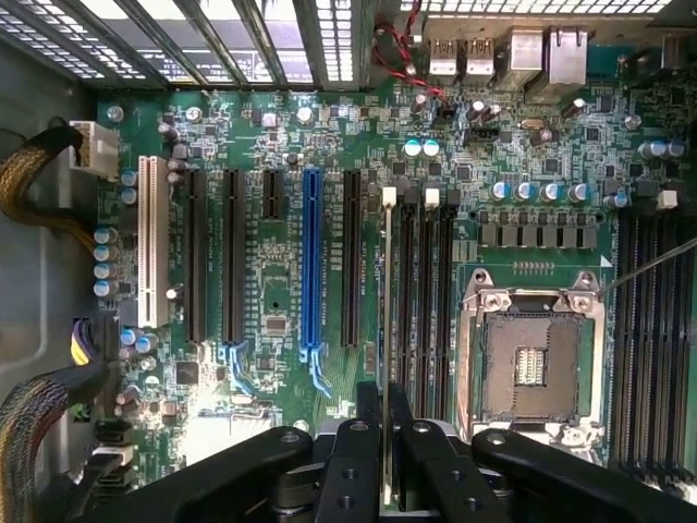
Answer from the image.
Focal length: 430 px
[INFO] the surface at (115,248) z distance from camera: 22.4 cm
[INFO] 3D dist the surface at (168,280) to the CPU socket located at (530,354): 19.4 cm
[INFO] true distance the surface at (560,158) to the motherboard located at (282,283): 15.9 cm
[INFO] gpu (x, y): Can't see any gpu
